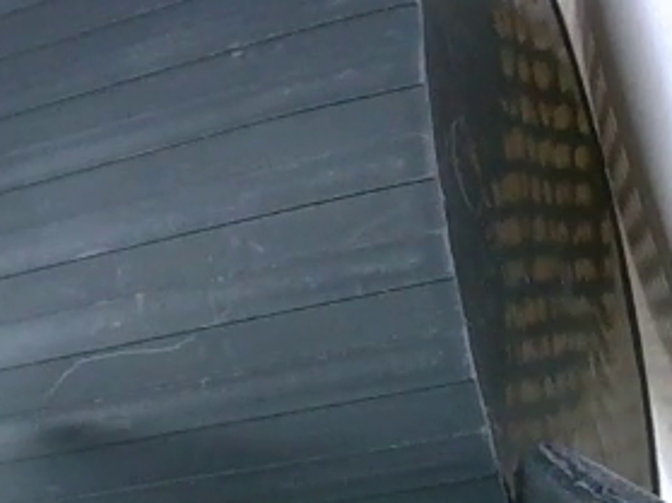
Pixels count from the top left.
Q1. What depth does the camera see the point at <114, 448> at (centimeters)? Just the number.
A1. 18.5

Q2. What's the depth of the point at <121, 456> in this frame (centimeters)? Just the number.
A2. 18.5

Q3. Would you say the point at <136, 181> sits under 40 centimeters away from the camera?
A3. Yes

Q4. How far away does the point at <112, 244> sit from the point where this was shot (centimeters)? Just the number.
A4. 19.1

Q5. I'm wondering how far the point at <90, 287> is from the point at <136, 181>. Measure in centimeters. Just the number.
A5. 2.1

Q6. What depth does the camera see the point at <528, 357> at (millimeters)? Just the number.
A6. 192

